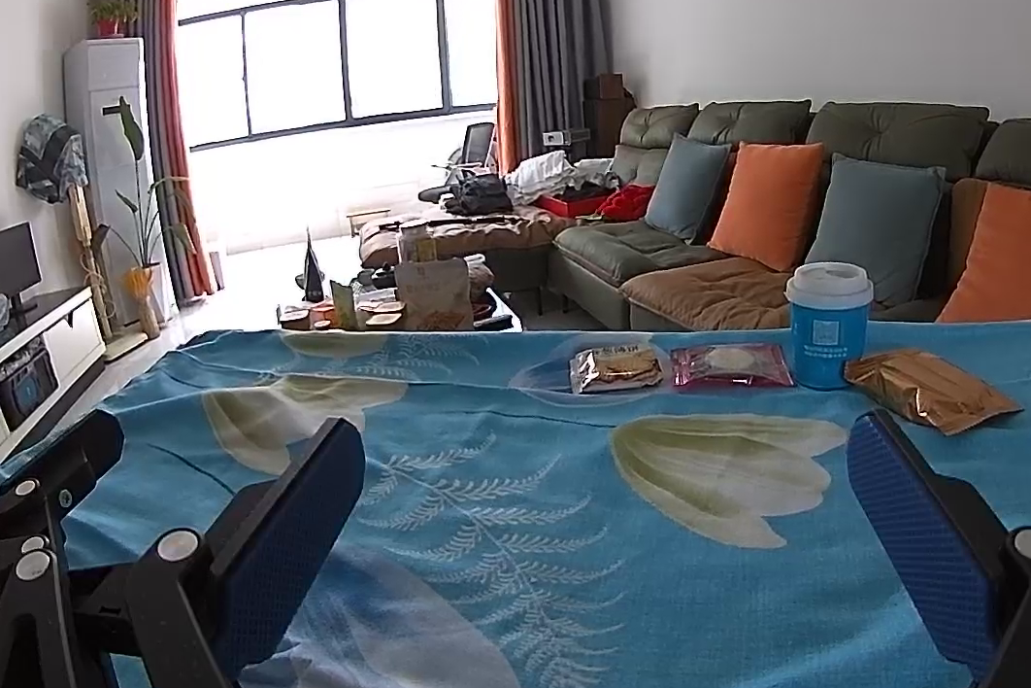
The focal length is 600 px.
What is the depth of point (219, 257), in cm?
316.1
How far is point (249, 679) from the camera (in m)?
0.14
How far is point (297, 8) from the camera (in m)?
3.84
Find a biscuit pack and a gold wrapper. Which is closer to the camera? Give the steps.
Biscuit pack: pixel (615, 368), depth: about 36.9 cm
Gold wrapper: pixel (929, 405), depth: about 27.6 cm
Depths: 27.6 < 36.9
Answer: gold wrapper
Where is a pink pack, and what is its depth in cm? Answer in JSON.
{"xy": [732, 366], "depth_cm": 37.1}
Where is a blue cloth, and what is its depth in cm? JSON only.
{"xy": [696, 653], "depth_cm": 16.3}
